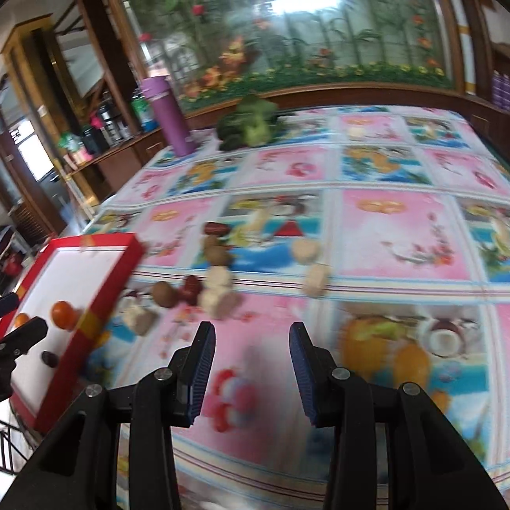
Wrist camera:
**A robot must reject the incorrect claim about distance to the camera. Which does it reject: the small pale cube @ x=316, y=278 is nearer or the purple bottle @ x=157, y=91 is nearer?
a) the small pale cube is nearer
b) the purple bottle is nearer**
b)

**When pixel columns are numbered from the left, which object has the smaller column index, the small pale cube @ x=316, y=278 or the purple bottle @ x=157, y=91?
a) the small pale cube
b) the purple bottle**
b)

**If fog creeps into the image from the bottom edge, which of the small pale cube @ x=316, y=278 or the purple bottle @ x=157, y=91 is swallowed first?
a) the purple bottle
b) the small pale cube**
b)

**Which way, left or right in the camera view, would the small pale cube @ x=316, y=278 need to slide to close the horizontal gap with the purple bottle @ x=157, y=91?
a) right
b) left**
b)

